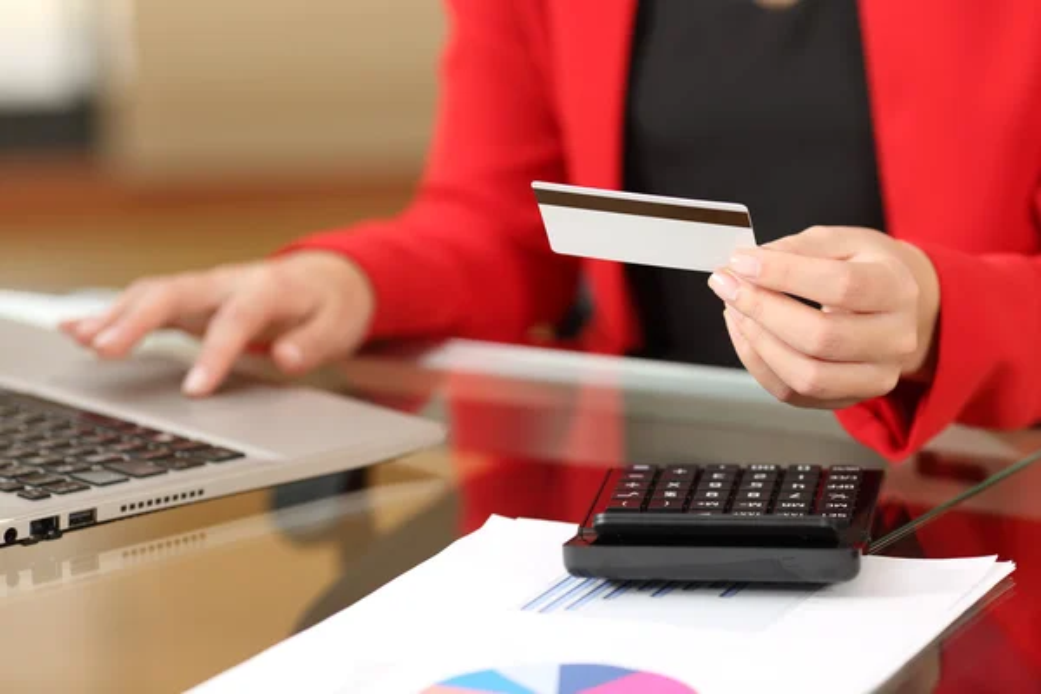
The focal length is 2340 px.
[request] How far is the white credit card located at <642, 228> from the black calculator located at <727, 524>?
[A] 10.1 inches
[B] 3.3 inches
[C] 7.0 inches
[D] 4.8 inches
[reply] [D] 4.8 inches
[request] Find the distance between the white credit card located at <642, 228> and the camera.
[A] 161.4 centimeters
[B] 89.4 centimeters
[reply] [B] 89.4 centimeters
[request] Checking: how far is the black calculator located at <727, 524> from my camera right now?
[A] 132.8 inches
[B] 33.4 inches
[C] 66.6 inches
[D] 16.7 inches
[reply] [B] 33.4 inches
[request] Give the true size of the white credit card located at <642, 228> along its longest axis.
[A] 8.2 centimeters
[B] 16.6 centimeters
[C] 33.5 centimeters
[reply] [A] 8.2 centimeters
